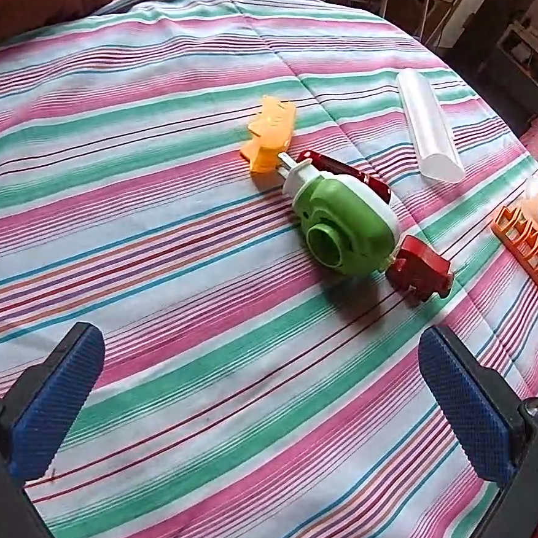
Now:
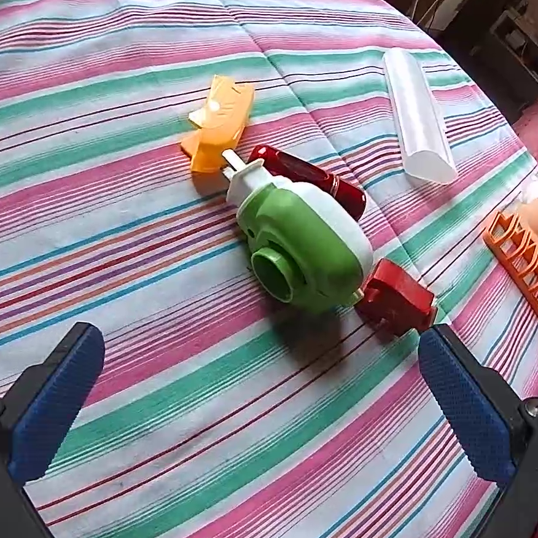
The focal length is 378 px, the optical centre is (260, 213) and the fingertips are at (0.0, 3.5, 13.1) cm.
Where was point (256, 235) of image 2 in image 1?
[310, 215]
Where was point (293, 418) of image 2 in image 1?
[344, 364]
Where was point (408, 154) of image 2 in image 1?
[423, 157]
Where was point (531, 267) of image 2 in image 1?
[534, 251]
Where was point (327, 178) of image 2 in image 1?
[360, 174]
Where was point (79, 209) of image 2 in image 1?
[162, 200]
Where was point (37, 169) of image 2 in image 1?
[122, 168]
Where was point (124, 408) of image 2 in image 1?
[211, 353]
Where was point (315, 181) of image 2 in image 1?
[352, 174]
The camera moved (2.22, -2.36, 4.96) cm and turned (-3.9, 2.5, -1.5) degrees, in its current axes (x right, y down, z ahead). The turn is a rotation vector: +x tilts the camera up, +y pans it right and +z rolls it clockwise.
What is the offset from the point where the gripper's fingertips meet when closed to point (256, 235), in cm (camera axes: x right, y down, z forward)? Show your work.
Match in image 1: (310, 215)
Lens distortion: small
Without the rotation = (310, 215) rotated by (3.9, -2.5, 1.5) degrees = (294, 190)
Shift in y = 190 - 235 = -45 px
Pixels from centre = 190 - 213 = -23 px
Depth = (focal length * move down - pixels from centre * move ahead) / shift = (378 * (-2.36) - (-23) * 4.96) / (-45) = (-892.08 - (-114.08)) / (-45) = -778 / (-45) = 17.3 cm
Right of the camera = (x - centre x) * depth / focal length = (256 - 260) * 17.3 / 378 = -0.2 cm
Down from the camera = (y - centre y) * depth / focal length = (235 - 213) * 17.3 / 378 = 1.0 cm
Offset = (right, down, depth) - fingertips = (-0.2, 1.0, 17.3) - (0.0, 3.5, 13.1) = (-0.2, -2.5, 4.2) cm
If I closed now, would that point be between the fingertips? no
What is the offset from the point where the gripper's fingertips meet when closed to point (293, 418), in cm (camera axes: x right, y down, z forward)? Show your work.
Match in image 1: (344, 364)
Lens distortion: too large to triangulate
Depth by eye ~ 15.9 cm
Right of the camera ~ 1.6 cm
Down from the camera ~ 9.6 cm
Offset = (right, down, depth) - fingertips = (1.6, 9.6, 15.9) - (0.0, 3.5, 13.1) = (1.6, 6.1, 2.8) cm
If I closed now, would that point be between the fingertips? no
